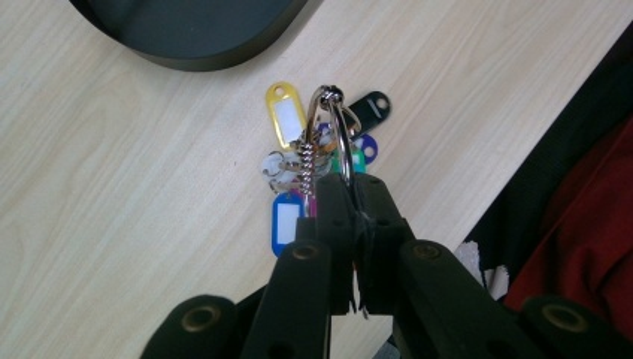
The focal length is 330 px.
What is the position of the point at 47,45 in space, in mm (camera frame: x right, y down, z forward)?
(-175, -87, 209)

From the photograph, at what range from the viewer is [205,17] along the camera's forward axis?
0.21m

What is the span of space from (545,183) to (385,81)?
0.19 metres

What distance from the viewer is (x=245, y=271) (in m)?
0.23

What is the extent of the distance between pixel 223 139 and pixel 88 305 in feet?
0.48

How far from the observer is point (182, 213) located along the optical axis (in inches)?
8.68

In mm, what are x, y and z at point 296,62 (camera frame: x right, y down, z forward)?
(-14, -79, 218)

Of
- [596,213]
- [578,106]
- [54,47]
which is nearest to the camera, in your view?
[54,47]

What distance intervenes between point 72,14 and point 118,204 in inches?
4.98

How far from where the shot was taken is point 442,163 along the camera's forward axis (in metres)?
0.23

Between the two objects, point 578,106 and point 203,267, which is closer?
point 203,267

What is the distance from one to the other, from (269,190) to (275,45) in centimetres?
9.8

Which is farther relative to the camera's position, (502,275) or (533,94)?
(502,275)

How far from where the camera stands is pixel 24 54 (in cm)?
20.8

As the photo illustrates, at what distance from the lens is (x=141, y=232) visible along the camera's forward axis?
22.0 cm

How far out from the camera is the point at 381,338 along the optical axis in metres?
0.23

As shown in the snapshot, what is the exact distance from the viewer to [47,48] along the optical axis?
209 mm

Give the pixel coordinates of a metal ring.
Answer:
(339, 130)
